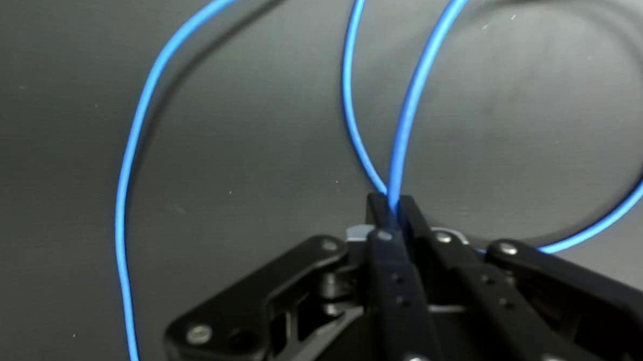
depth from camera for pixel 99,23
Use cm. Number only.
26.6

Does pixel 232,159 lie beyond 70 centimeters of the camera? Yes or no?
no

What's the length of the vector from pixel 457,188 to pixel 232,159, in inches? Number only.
6.4

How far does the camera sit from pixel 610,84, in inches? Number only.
10.3

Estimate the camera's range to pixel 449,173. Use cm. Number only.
28.1

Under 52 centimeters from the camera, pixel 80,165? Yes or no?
yes

